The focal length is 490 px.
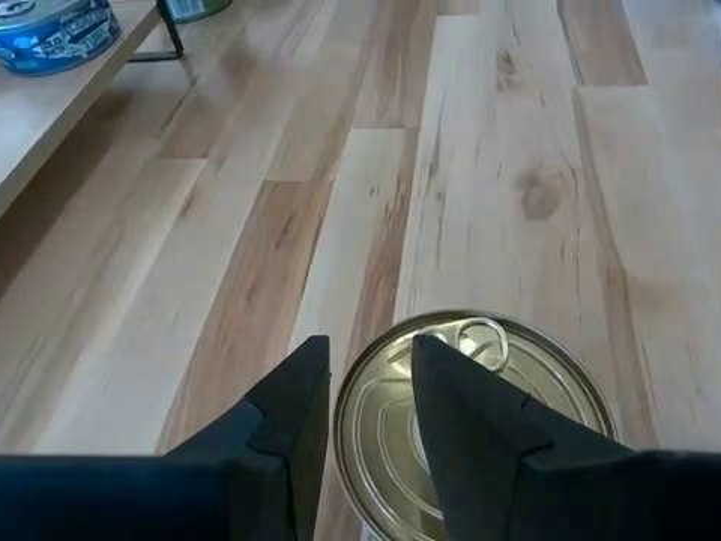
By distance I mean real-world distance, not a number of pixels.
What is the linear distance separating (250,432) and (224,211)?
227 millimetres

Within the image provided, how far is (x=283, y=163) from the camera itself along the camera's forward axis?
29.4 cm

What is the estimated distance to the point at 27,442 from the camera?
0.197 metres

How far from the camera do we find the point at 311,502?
7.6 centimetres

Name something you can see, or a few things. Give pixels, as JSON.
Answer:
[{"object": "gold lid", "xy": [541, 376]}]

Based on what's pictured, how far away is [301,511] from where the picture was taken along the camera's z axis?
66 mm

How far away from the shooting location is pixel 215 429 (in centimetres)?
6.3

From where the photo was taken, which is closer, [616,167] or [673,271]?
[673,271]

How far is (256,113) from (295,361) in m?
0.279

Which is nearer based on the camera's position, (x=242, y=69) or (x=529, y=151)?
(x=529, y=151)

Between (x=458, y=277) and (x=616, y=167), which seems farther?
(x=616, y=167)

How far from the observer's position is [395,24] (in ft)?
1.264

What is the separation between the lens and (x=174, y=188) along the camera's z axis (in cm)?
29.0

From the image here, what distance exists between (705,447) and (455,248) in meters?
0.122

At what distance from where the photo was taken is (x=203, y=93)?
356mm

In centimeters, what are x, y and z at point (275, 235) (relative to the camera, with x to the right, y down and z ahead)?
(-4.5, -1.9, 25.7)

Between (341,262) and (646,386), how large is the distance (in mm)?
137

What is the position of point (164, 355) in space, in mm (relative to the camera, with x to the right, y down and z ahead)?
(-90, 39, 218)
